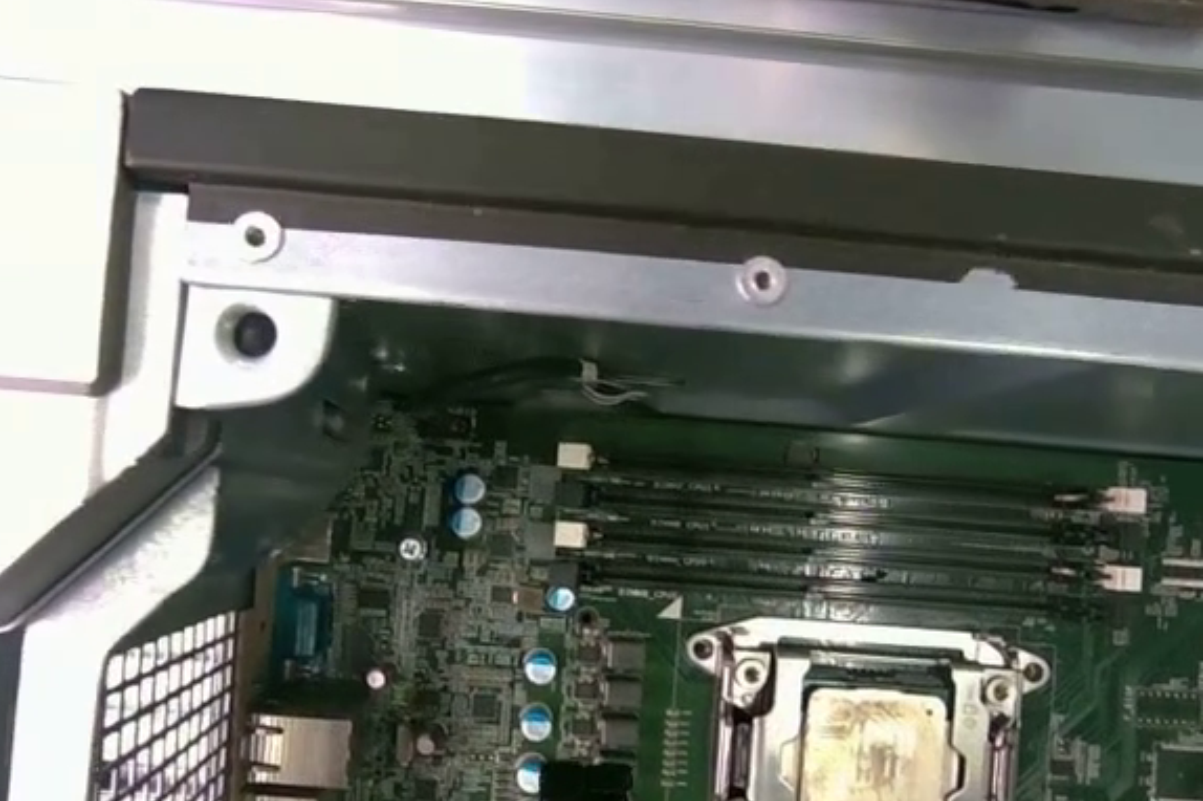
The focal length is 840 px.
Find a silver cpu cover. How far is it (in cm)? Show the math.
Location: (864, 743)
Endpoints: (714, 749), (1015, 769)
Size in pixels = sqrt((1015 - 714)^2 + (769 - 749)^2) = 302 px
Real size ≈ 8.3 cm
Depth = focal length * real size / size in pixels = 840 * 8.3 / 302 = 23.1 cm
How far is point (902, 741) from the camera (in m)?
0.22
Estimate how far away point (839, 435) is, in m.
0.23
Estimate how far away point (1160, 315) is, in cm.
8.3
